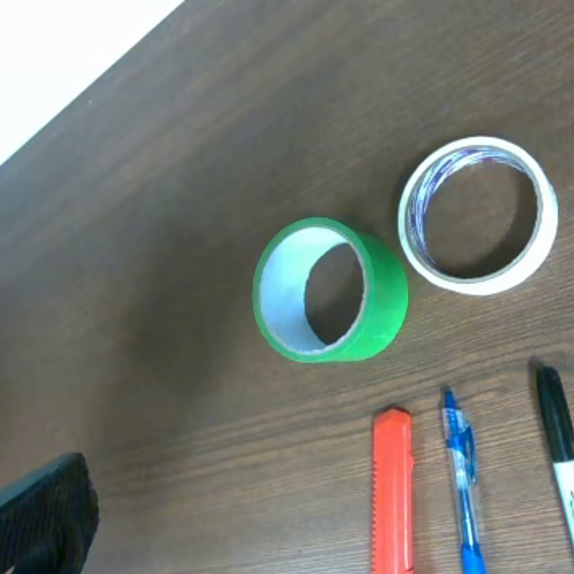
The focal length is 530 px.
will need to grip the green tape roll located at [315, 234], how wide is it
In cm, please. 10 centimetres.
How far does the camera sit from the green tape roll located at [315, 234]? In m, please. 0.34 metres.
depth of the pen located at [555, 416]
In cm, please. 28 centimetres.
